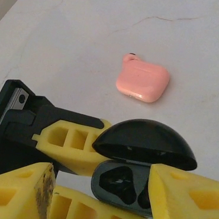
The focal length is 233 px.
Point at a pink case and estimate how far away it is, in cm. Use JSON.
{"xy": [142, 78], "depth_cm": 26.1}
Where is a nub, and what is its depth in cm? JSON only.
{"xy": [130, 55], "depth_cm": 29.5}
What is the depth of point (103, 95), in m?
0.30
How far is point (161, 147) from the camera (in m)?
0.09
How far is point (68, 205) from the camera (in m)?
0.11
